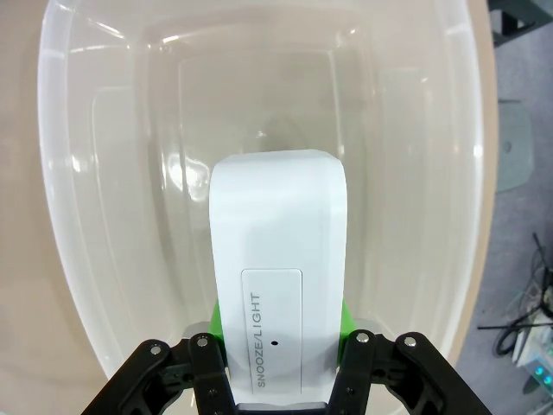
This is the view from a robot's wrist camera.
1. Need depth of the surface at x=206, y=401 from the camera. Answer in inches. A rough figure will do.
3
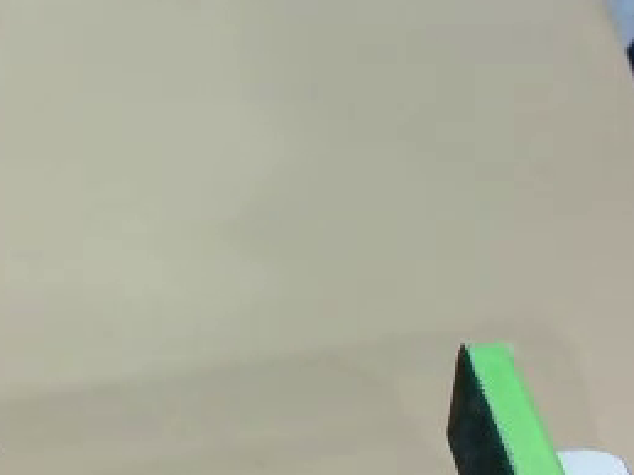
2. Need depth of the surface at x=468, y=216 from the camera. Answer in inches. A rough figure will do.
19
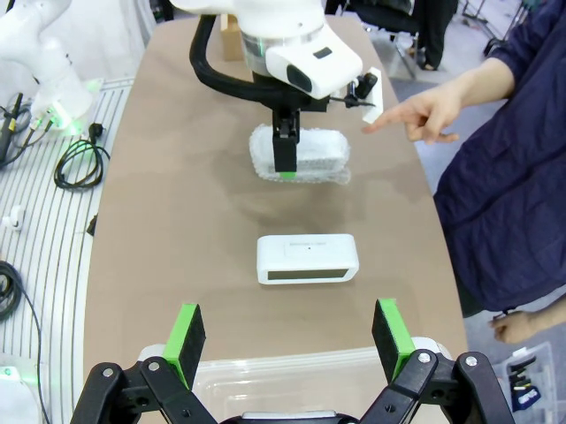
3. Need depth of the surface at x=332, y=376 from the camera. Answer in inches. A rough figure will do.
16
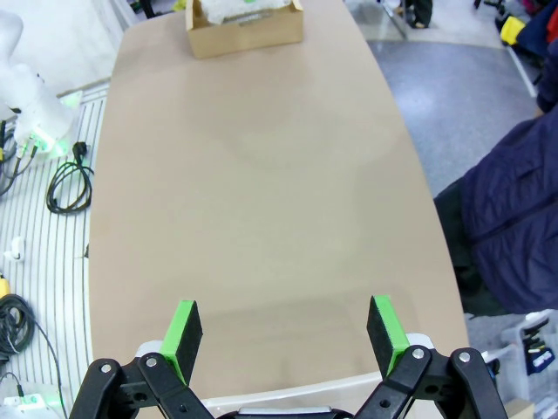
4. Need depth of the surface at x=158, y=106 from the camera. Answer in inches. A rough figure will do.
23
